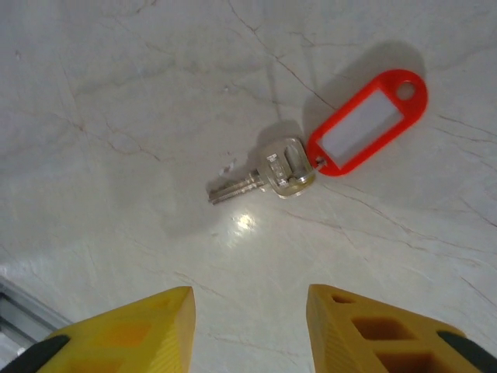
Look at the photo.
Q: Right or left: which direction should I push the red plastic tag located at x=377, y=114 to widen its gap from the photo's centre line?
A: Right.
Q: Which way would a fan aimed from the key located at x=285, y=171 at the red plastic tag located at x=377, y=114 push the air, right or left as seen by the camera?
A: Right.
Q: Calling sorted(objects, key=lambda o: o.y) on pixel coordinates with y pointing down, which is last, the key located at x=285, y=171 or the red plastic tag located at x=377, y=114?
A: The key.
